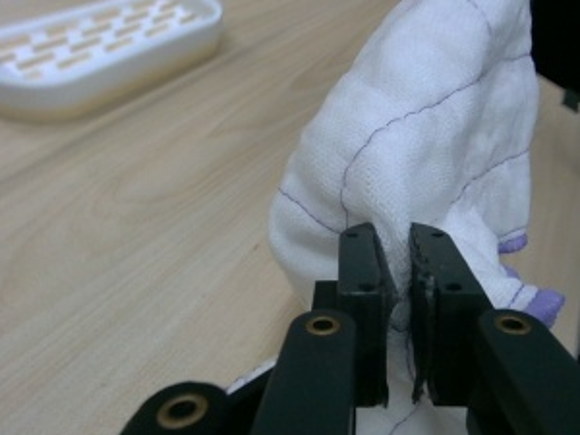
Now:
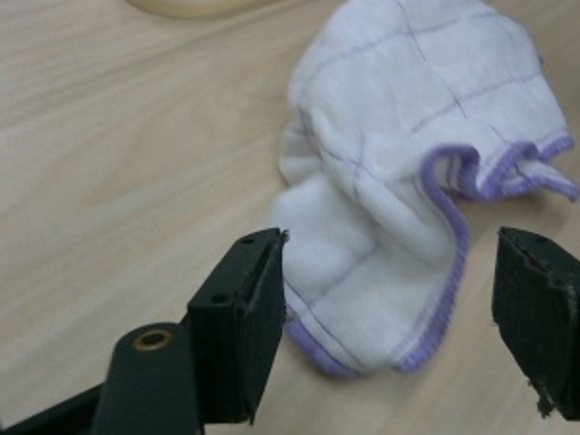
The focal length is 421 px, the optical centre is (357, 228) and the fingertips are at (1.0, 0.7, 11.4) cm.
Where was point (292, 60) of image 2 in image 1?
[174, 153]
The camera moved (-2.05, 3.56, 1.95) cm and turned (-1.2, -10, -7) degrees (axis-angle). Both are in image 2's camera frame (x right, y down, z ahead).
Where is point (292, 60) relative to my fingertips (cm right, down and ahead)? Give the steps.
Same point in image 1: (174, 153)
Lens distortion: small
Corrected for the turn = (174, 153) rotated by (1.2, 10, 7) degrees = (265, 132)
Shift in y = 132 − 60 = 72 px
Pixels from centre = 132 − 228 = -96 px
Depth = (focal length × move down − pixels from centre × move ahead) / shift = (421 × 3.56 − (-96) × 1.95) / 72 = (1498.76 − (-187.2)) / 72 = 1685.96 / 72 = 23.4 cm
Right of the camera = (x − centre x) × depth / focal length = (292 − 357) × 23.4 / 421 = -3.6 cm
Down from the camera = (y − centre y) × depth / focal length = (60 − 228) × 23.4 / 421 = -9.3 cm
Offset = (right, down, depth) − fingertips = (-3.6, -9.3, 23.4) − (1.0, 0.7, 11.4) = (-4.6, -10.0, 12.0) cm
Between the fingers? no
